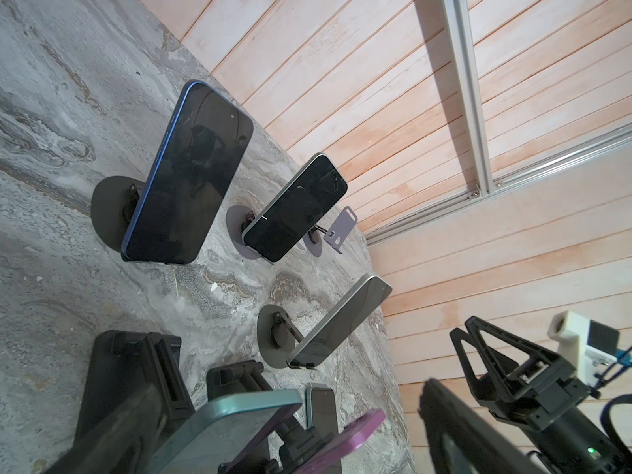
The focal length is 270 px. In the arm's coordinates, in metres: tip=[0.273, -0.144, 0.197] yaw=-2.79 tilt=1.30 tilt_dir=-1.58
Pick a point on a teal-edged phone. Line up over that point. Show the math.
Teal-edged phone: pixel (230, 418)
Where the gripper would land: (221, 404)
Offset right in the picture ≈ 0.007 m
Offset up in the picture ≈ -0.004 m
Picture right, in the arm's axes = (cos(yaw), sin(yaw)) = (cos(-2.79), sin(-2.79)) = (-0.939, -0.344)
Picture up, in the arm's axes = (-sin(yaw), cos(yaw)) = (0.344, -0.939)
Move = offset right × picture right + offset up × picture up = 0.007 × (-0.939, -0.344) + (-0.004) × (0.344, -0.939) = (-0.008, 0.001) m
New position = tip + move = (0.273, -0.144) + (-0.008, 0.001) = (0.265, -0.143) m
Length of the move = √((-0.008)² + 0.001²) = 0.008 m
Already lined up (within 0.02 m)? 0.008 < 0.02, so yes
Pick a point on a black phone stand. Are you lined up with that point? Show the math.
Black phone stand: pixel (147, 369)
Where the gripper would land: (221, 404)
Offset right in the picture ≈ 0.013 m, after correcting for the viewing angle (in raw pixels, the point is left of the landing spot)
Offset up in the picture ≈ 0.032 m
Picture right, in the arm's axes = (cos(yaw), sin(yaw)) = (cos(-2.79), sin(-2.79)) = (-0.939, -0.344)
Picture up, in the arm's axes = (-sin(yaw), cos(yaw)) = (0.344, -0.939)
Move = offset right × picture right + offset up × picture up = 0.013 × (-0.939, -0.344) + 0.032 × (0.344, -0.939) = (-0.001, -0.035) m
New position = tip + move = (0.273, -0.144) + (-0.001, -0.035) = (0.272, -0.179) m
Length of the move = √((-0.001)² + (-0.035)²) = 0.035 m
Lined up (within 0.02 m)? 0.035 ≥ 0.02, so no
